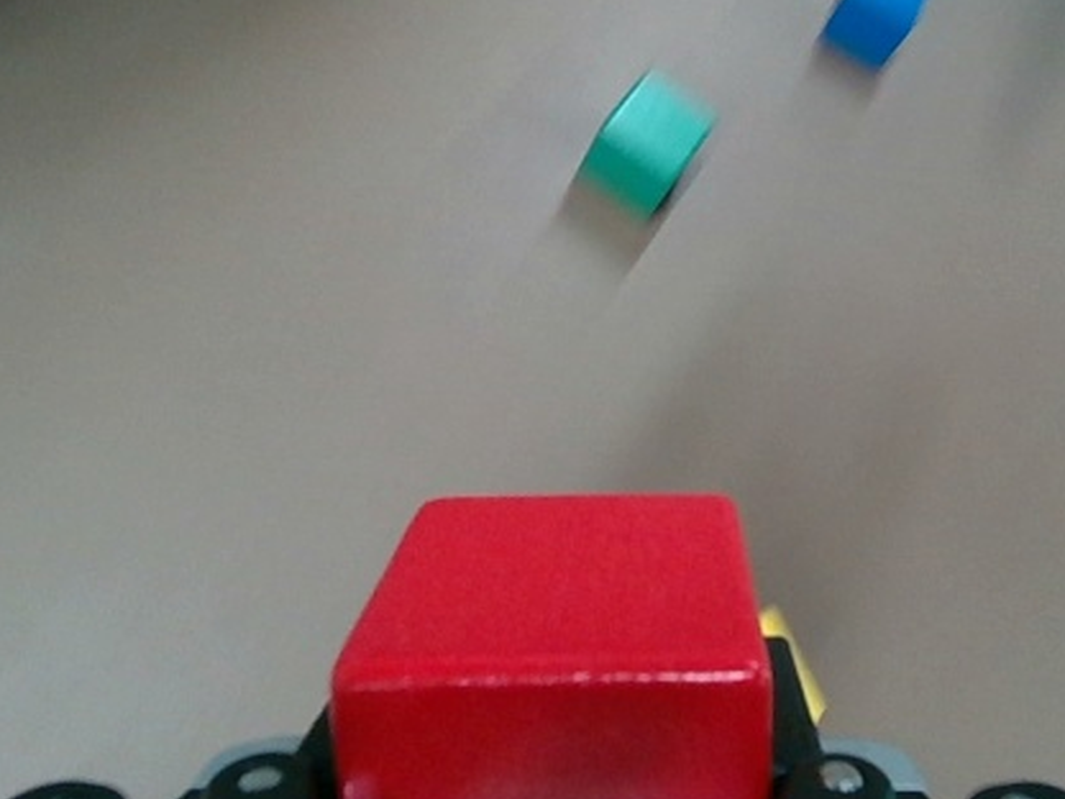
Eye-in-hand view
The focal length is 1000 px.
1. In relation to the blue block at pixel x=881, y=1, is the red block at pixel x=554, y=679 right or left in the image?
left
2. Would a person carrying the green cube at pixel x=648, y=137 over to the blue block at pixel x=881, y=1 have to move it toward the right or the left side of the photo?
right
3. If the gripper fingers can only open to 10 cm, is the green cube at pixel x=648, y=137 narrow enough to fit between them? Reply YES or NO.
YES
